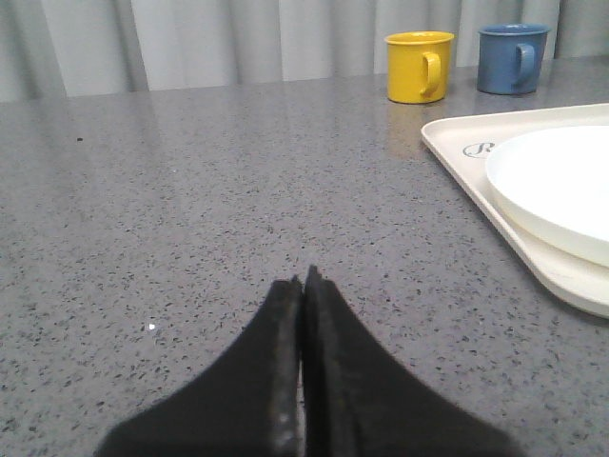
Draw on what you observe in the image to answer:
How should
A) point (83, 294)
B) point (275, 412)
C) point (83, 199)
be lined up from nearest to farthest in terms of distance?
point (275, 412) < point (83, 294) < point (83, 199)

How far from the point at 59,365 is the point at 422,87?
453 mm

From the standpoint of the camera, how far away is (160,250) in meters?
0.288

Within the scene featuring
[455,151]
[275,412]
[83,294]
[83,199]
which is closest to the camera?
[275,412]

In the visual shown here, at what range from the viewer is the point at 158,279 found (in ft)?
0.856

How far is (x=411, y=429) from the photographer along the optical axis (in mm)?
60

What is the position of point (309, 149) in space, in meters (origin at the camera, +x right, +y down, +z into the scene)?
(0.004, -0.054, 0.435)

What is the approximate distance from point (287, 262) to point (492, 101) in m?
0.376

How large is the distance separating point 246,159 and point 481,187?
0.657 feet

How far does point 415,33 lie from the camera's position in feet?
1.869

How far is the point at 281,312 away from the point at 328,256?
17.0 cm

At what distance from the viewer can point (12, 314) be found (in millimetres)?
242

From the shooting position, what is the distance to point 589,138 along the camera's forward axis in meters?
0.360

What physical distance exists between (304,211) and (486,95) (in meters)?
0.344

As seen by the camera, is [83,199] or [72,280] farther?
[83,199]

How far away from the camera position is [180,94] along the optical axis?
2.199ft

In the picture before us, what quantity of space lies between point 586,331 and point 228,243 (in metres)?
0.193

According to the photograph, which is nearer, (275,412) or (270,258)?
(275,412)

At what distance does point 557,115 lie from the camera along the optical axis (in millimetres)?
440

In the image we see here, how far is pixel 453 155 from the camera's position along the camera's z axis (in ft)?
1.273

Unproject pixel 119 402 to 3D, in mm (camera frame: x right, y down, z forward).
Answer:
(-74, 77, 187)

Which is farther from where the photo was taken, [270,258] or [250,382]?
[270,258]

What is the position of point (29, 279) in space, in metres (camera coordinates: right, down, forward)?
(-0.158, 0.041, 0.270)
